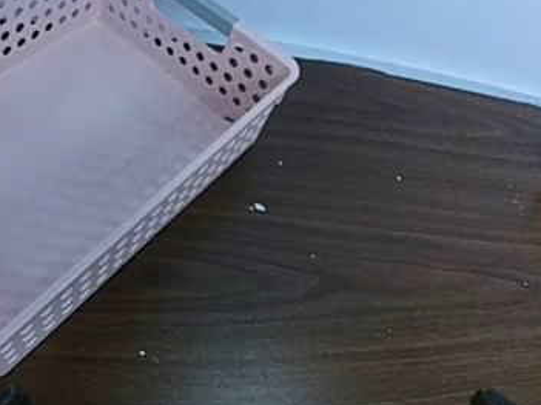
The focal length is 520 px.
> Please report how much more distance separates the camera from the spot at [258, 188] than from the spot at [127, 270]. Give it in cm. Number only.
7
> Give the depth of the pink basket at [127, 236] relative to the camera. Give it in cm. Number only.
28
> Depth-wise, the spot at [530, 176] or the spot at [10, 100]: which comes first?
spot at [10, 100]
